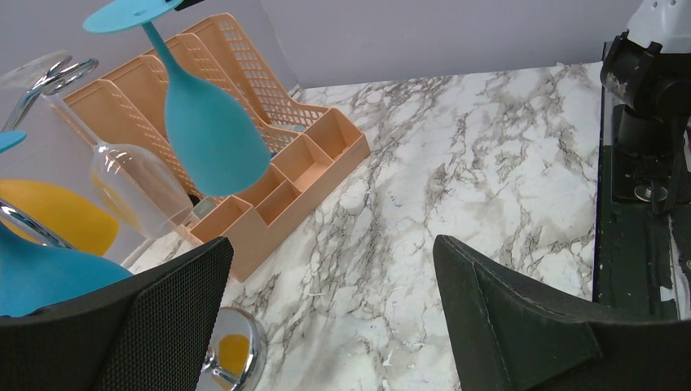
What's the camera's distance to the spot at (98, 279) in centimetres? Format: JSON
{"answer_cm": 21.2}
What's the camera's distance to the spot at (134, 86) in centimetres? Format: JSON
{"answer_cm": 62.4}
What's the camera's distance to the spot at (553, 366) in centimetres? Format: JSON
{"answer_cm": 6.5}
